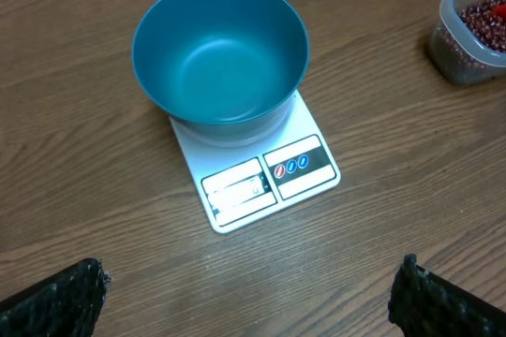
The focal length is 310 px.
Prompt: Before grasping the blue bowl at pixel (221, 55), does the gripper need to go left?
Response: Yes.

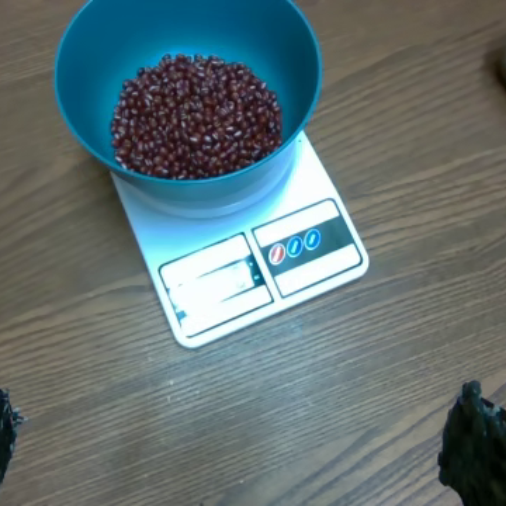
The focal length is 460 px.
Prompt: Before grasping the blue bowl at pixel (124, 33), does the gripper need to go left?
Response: Yes.

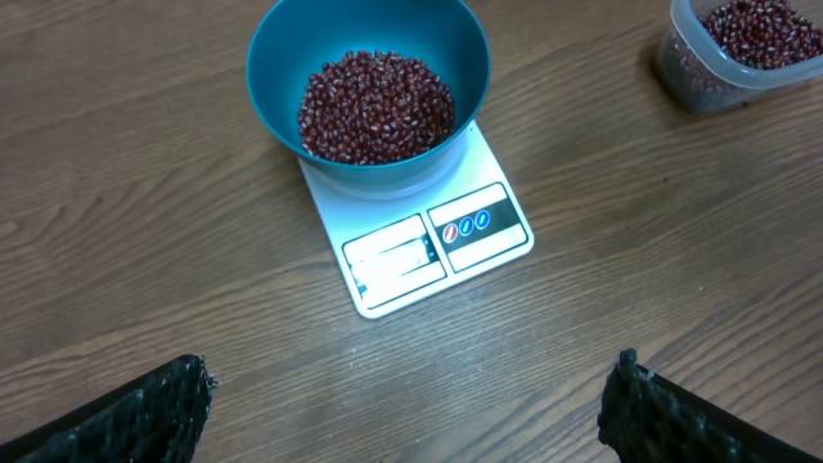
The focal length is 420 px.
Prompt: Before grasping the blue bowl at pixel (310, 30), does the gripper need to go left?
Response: Yes.

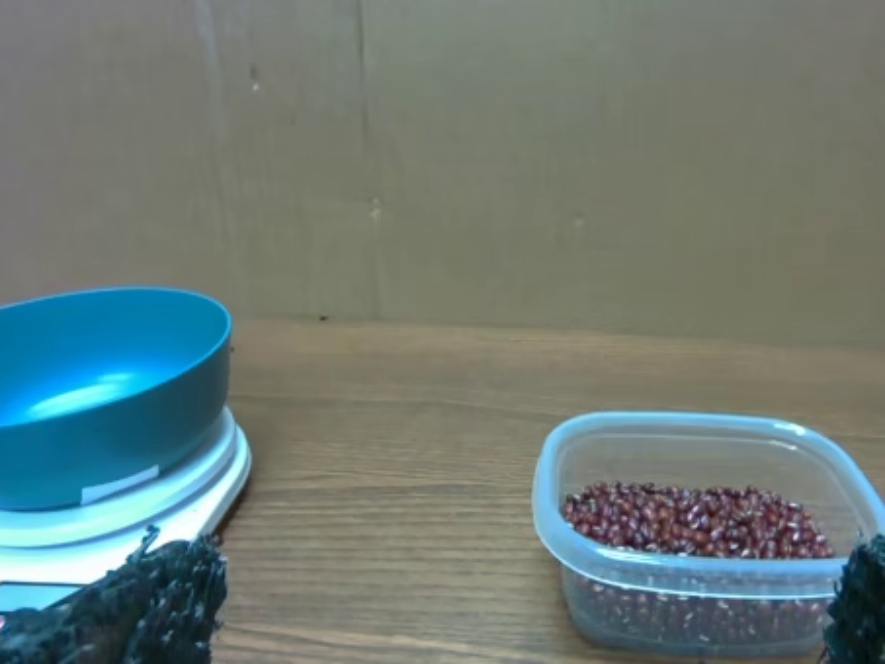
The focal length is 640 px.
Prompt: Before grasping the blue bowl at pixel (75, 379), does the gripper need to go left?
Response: Yes.

